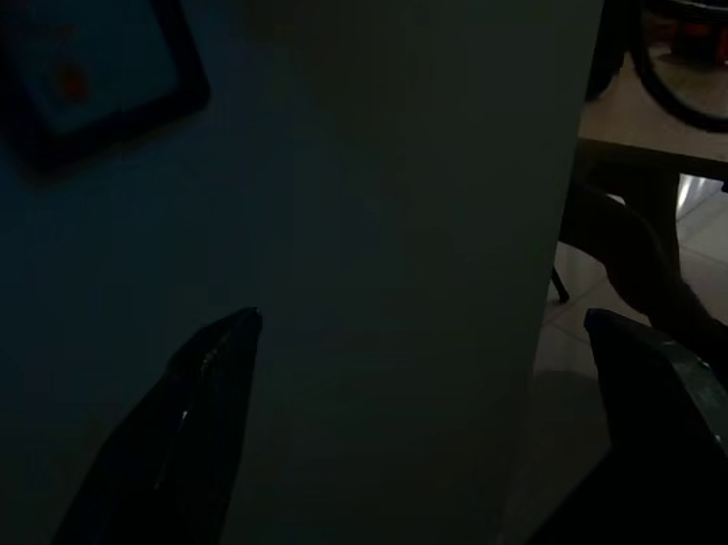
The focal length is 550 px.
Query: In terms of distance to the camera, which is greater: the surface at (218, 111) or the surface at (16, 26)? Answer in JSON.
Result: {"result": "surface at (218, 111)"}
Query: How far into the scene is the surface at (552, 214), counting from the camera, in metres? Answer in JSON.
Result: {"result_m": 0.533}
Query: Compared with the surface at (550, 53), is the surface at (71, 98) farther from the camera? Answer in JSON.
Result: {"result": false}
